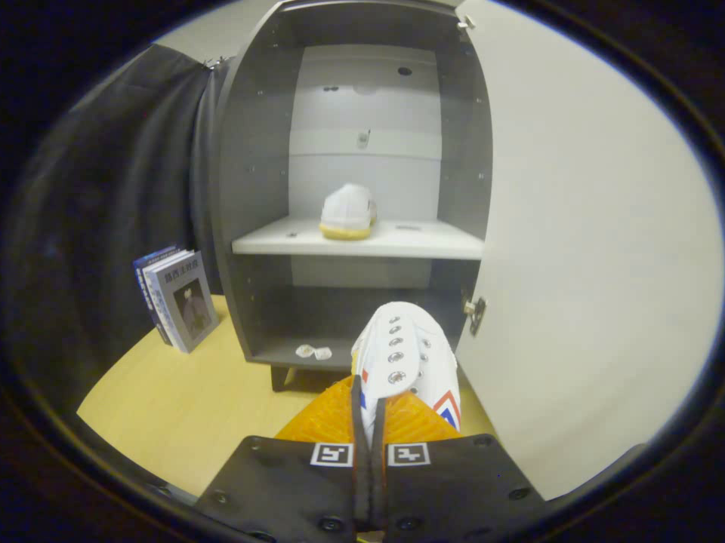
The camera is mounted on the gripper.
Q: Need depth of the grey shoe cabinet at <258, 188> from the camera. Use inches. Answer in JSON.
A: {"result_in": 14.1}
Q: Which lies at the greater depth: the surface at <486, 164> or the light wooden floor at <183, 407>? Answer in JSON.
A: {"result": "light wooden floor at <183, 407>"}
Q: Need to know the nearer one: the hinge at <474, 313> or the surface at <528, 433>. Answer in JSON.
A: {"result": "surface at <528, 433>"}
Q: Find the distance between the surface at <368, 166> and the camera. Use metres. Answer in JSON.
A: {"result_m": 0.494}
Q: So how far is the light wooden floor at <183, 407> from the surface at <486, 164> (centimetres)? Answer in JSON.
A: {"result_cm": 72.2}
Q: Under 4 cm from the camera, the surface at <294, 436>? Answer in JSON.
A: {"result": false}
